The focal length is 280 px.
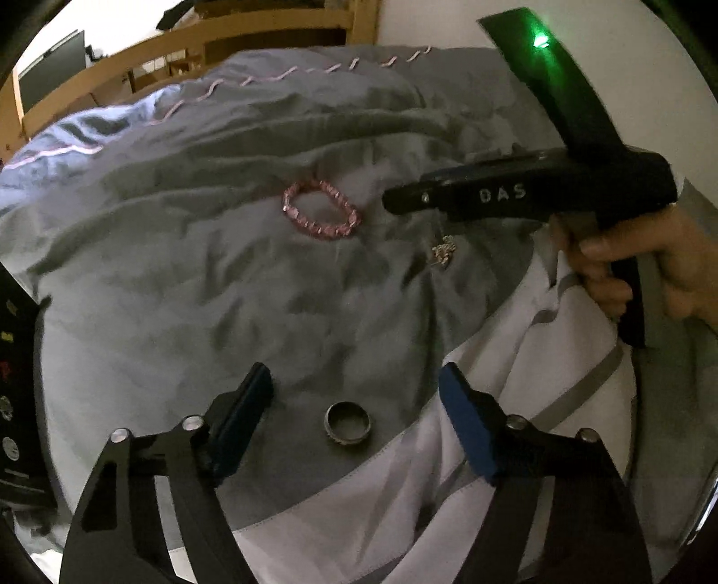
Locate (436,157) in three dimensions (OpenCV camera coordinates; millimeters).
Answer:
(70, -125, 214)

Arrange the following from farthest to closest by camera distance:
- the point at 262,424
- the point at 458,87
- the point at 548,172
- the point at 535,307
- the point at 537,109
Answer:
the point at 458,87, the point at 537,109, the point at 535,307, the point at 262,424, the point at 548,172

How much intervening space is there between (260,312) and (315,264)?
1.67 inches

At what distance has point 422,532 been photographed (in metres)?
0.08

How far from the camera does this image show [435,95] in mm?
339

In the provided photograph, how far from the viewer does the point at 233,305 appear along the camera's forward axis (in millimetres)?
137

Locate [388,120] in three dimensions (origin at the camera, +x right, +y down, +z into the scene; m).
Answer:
(0.031, -0.175, 0.231)

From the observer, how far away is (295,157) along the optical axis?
0.21 metres

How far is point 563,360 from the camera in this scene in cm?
9.6

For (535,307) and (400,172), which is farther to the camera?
(400,172)

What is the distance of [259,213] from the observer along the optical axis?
178mm

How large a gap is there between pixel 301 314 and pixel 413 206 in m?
0.10

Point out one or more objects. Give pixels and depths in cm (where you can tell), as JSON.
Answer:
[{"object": "black jewelry box", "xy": [14, 382]}, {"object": "gold chain", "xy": [444, 251]}, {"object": "white striped sheet", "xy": [516, 359], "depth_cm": 11.3}, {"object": "pink bead bracelet", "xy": [321, 215]}]

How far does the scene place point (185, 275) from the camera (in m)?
0.14

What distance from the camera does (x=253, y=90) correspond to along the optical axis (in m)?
0.27

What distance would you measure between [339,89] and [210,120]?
181 millimetres

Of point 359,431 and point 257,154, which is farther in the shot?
point 257,154

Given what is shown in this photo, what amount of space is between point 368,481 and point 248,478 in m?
0.05
